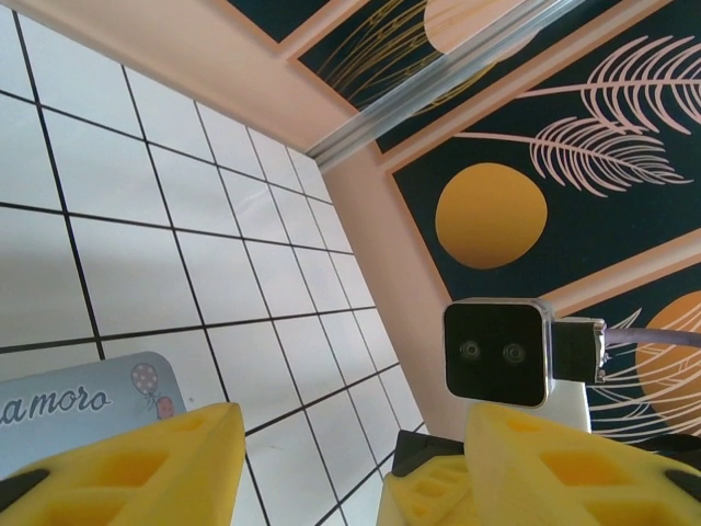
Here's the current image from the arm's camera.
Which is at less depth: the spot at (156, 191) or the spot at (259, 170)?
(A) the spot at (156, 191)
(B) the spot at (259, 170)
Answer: (A) the spot at (156, 191)
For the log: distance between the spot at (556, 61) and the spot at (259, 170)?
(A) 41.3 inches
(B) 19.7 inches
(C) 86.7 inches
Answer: (B) 19.7 inches
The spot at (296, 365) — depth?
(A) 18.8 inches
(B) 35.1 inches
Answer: (A) 18.8 inches
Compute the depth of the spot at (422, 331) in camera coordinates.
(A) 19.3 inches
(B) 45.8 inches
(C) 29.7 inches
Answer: (C) 29.7 inches
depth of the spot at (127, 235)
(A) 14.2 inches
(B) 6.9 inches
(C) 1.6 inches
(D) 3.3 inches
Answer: (A) 14.2 inches
